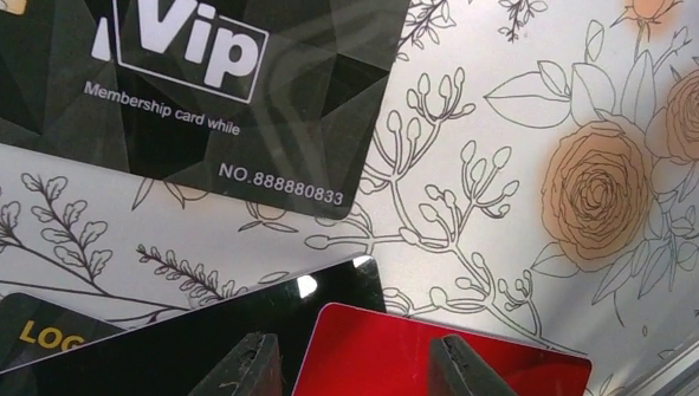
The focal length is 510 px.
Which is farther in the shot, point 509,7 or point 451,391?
point 509,7

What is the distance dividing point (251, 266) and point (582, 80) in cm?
9.5

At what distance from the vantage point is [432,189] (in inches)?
4.74

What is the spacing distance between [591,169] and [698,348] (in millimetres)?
76

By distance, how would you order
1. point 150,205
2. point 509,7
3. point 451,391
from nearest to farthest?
point 451,391 → point 150,205 → point 509,7

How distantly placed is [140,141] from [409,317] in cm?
7.2

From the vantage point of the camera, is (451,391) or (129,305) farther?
(129,305)

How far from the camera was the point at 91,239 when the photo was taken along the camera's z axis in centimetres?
9.7

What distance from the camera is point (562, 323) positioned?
0.141 metres

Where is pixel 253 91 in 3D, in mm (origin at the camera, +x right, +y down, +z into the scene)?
(-19, -22, 102)

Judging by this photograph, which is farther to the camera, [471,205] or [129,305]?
[471,205]

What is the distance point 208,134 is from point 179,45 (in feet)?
0.058

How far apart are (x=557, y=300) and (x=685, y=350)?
0.056m

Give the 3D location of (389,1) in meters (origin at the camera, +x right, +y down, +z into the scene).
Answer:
(0.009, -0.042, 0.109)

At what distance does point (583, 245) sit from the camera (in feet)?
0.457

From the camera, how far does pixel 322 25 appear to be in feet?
0.344

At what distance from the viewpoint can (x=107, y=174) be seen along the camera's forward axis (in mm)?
96

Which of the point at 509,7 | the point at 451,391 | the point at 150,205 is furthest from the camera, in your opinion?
the point at 509,7

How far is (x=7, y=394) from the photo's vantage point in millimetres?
96

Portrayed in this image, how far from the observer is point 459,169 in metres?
0.122

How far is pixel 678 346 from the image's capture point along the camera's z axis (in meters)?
0.159

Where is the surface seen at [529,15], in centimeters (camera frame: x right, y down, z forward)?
(4.4, -4.4, 12.2)
